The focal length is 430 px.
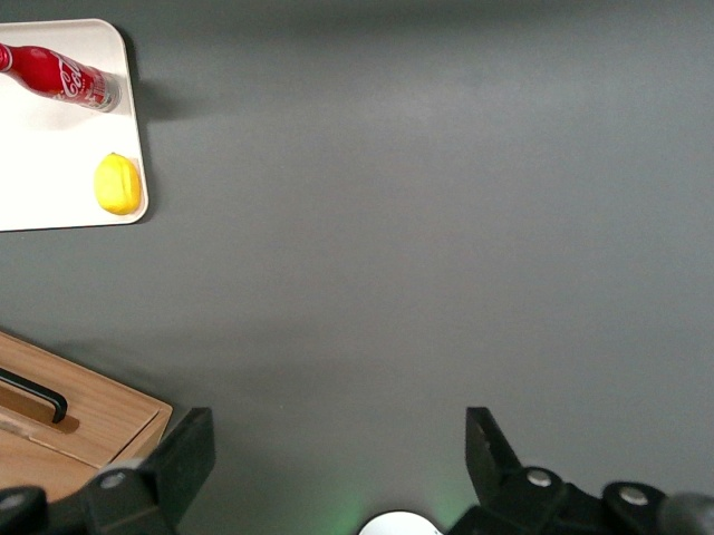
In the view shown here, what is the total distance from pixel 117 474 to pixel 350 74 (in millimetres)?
578

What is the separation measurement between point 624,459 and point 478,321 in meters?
0.35

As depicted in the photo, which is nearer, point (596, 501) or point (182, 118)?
point (596, 501)

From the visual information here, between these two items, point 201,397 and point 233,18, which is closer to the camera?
point 233,18

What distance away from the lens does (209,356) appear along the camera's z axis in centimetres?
66.1

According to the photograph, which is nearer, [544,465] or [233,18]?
[233,18]

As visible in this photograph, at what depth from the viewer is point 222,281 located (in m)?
0.64

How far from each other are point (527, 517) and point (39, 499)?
4.15 inches

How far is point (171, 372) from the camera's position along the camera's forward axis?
66.6 centimetres

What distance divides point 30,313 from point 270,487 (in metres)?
0.46

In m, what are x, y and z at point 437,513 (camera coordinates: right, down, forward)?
(0.127, 0.412, 0.716)

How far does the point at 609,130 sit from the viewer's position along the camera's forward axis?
60.3 cm

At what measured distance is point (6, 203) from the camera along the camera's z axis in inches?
24.18

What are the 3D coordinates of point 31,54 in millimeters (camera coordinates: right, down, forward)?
(-351, -228, 454)

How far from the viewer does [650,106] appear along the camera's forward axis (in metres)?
0.60

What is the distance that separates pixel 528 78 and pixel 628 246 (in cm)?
28.8

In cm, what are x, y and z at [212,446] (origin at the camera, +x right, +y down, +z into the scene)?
(-5.0, 6.0, 14.4)

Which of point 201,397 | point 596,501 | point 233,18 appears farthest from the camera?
point 201,397

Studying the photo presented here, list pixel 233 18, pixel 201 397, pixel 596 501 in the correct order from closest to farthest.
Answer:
pixel 596 501, pixel 233 18, pixel 201 397

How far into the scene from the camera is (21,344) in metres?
0.65

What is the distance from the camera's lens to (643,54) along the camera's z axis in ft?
1.91

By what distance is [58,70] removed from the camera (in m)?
0.48

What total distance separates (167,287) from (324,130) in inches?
12.85
